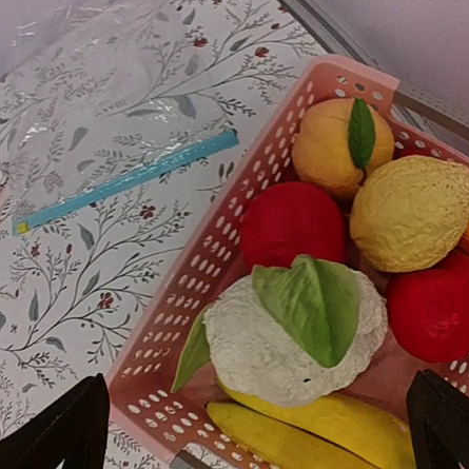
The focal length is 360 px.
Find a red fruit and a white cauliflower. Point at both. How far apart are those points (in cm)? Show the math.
Red fruit: at (292, 220), depth ≈ 22.1 cm
White cauliflower: at (257, 360), depth ≈ 17.4 cm
Offset in the image plane ≈ 7.4 cm
Depth offset = 22.1 - 17.4 = 4.7 cm
Straight-line distance = √(offset in the image plane² + depth offset²) = √(7.4² + 4.7²) = 8.8 cm
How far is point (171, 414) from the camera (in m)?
0.22
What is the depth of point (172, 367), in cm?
25.9
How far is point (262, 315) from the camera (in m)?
0.18
